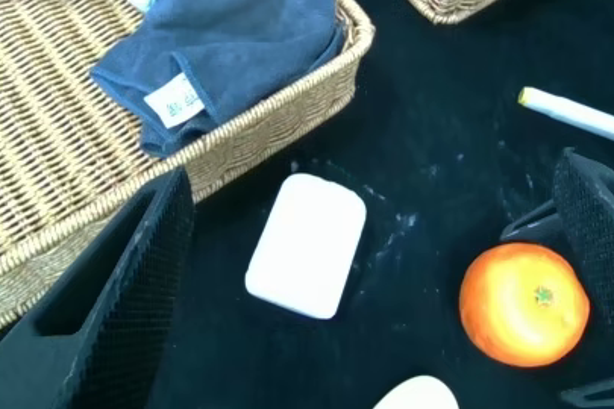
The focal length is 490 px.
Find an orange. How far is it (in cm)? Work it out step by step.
Location: (523, 305)
Endpoints: (458, 305), (590, 305)
Size in the image = 590 − 458 = 132 px
Actual size ≈ 7.6 cm
Depth = focal length × actual size ÷ size in the image = 490 × 7.6 ÷ 132 = 28.2 cm
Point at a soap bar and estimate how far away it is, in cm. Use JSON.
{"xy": [307, 246], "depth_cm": 30.6}
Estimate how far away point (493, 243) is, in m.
0.35
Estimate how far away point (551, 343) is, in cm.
27.7
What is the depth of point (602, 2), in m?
0.46
